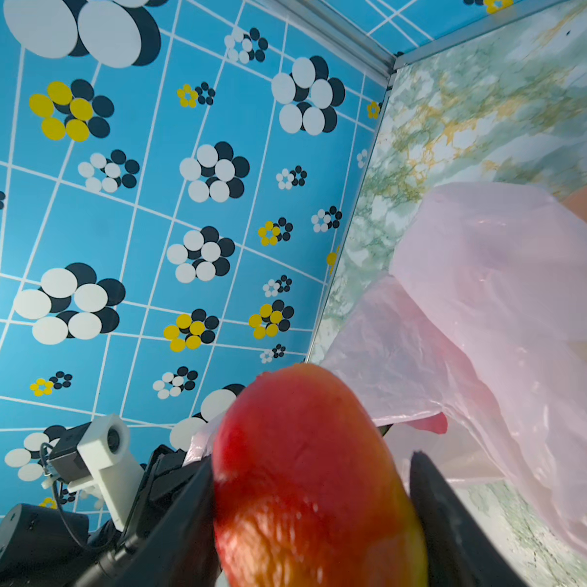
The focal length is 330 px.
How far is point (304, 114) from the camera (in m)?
0.63
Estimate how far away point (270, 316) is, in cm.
71.4
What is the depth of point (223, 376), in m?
0.70
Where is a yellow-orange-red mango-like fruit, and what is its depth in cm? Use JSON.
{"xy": [314, 510], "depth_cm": 6.7}
